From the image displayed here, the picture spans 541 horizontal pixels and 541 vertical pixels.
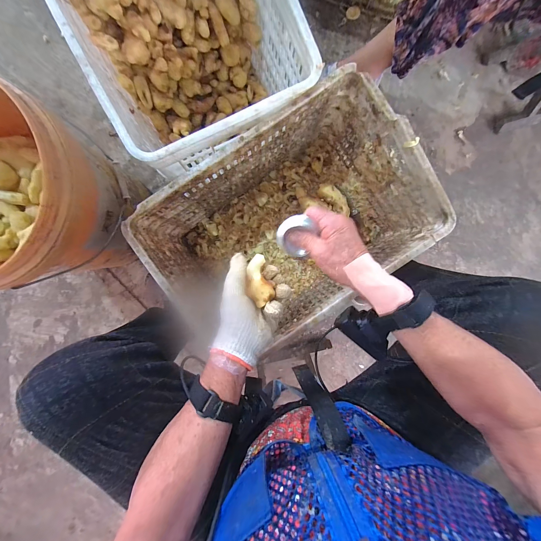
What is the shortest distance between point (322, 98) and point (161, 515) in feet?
2.08

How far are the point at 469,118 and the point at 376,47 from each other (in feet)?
1.29

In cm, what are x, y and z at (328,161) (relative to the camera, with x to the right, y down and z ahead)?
(16.2, -30.5, 66.0)

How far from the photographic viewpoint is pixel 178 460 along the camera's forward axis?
254 millimetres

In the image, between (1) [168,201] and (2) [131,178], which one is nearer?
(1) [168,201]

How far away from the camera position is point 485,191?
72.6 cm

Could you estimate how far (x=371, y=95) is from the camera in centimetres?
41.9

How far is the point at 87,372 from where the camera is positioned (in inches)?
9.91

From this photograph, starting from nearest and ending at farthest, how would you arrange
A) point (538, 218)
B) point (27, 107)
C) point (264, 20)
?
1. point (27, 107)
2. point (264, 20)
3. point (538, 218)

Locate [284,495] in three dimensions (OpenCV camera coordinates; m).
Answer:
(0.013, 0.205, 0.216)

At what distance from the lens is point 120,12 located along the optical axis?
0.45m

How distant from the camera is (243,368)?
303 millimetres

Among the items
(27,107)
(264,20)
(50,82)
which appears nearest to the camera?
(27,107)

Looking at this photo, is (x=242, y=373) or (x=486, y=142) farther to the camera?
(x=486, y=142)

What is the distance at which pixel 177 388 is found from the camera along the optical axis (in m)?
0.32

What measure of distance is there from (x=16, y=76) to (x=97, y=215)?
0.69 meters

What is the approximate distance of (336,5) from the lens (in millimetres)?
666

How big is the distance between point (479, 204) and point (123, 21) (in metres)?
1.01

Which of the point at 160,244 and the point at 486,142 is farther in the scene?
the point at 486,142

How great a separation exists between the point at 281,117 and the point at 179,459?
0.51 meters

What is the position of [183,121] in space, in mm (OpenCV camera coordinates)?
(-226, -384, 613)

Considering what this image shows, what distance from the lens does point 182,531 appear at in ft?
0.78

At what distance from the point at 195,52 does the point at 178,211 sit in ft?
1.25
